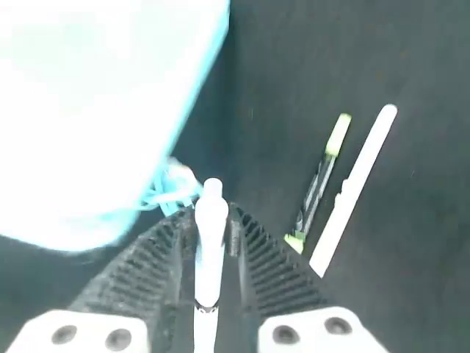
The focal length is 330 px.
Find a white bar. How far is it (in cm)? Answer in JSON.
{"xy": [345, 201], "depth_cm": 26.8}
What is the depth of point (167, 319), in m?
0.090
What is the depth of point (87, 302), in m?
0.084
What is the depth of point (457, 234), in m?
0.280
